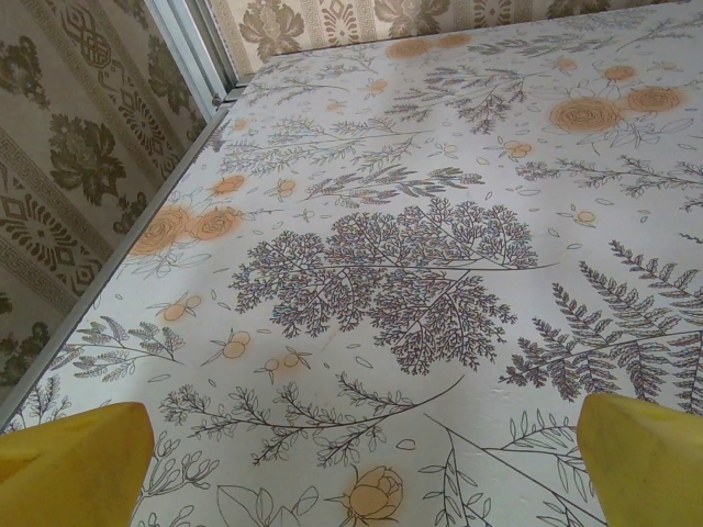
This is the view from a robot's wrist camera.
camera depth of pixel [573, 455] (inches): 6
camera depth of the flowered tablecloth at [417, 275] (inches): 8
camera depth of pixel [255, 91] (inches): 15
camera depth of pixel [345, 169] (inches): 11
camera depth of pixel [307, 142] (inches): 12
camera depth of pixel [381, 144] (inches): 11
